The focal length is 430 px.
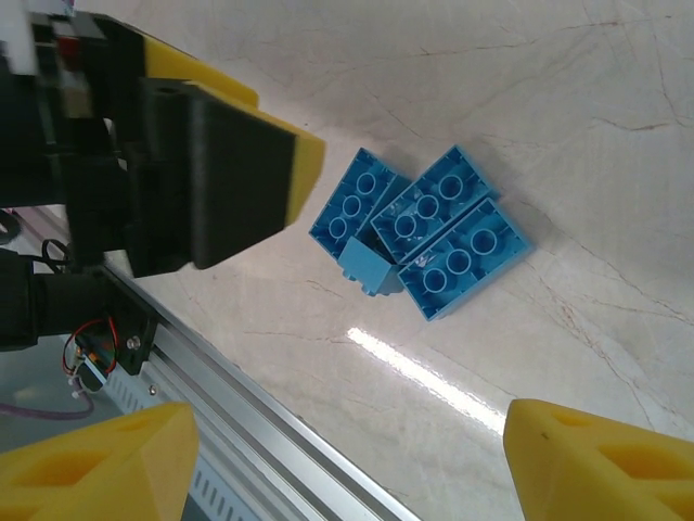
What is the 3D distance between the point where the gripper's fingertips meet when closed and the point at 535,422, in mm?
38

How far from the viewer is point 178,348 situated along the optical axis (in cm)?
38.6

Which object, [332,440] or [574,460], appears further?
[332,440]

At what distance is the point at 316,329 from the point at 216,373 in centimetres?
11.5

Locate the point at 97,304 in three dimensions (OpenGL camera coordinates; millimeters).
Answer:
(-250, -43, -432)

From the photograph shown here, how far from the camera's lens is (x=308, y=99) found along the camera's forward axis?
1.011 ft

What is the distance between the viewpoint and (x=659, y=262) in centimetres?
18.7

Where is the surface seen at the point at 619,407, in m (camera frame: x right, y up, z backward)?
(0.127, -0.067, -0.193)

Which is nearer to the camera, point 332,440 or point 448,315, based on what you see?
point 448,315

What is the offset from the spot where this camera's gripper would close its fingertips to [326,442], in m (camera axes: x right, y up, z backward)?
(-0.012, -0.087, -0.195)

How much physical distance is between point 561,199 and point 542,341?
0.072m

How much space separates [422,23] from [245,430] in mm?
313

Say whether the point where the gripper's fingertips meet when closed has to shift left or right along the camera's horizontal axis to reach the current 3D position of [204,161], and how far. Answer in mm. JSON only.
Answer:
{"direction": "left", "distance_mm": 44}

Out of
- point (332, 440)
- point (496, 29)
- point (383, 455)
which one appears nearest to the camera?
point (496, 29)

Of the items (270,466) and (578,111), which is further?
(270,466)

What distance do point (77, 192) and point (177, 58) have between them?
106 mm

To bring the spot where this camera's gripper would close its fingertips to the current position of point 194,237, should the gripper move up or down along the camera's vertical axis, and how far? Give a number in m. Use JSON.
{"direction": "up", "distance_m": 0.044}

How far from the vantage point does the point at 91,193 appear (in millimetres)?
131

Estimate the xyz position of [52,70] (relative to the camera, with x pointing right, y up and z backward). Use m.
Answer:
(-0.087, 0.058, -0.128)

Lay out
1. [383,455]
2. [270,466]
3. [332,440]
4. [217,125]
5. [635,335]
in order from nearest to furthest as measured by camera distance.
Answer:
1. [217,125]
2. [635,335]
3. [383,455]
4. [332,440]
5. [270,466]

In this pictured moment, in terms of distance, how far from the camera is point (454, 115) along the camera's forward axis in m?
0.244

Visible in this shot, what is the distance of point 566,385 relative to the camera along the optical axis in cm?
20.6

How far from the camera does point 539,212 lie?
21.6 cm

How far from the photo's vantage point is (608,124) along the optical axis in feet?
0.656

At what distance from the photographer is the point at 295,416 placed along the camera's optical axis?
0.303 m

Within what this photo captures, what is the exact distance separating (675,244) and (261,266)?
0.829ft
